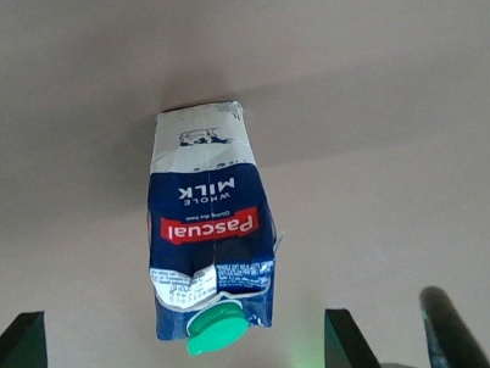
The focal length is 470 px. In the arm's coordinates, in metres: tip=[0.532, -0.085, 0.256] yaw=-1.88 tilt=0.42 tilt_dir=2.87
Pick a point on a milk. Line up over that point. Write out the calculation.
Milk: pixel (209, 229)
Going straight down, the gripper lands at: (193, 57)
Error right in the image ≈ 0.009 m
Error up in the image ≈ -0.038 m
Image right, in the arm's axes = (cos(yaw), sin(yaw)) = (cos(-1.88), sin(-1.88)) = (-0.304, -0.953)
Image up, in the arm's axes = (-sin(yaw), cos(yaw)) = (0.953, -0.304)
Move = error right × image right + error up × image up = 0.009 × (-0.304, -0.953) + (-0.038) × (0.953, -0.304) = (-0.039, 0.003) m
Goal = tip + move = (0.532, -0.085) + (-0.039, 0.003) = (0.493, -0.082) m
Distance to move = √((-0.039)² + 0.003²) = 0.039 m
Lined up before moving (within 0.02 m)? 0.039 ≥ 0.02, so no
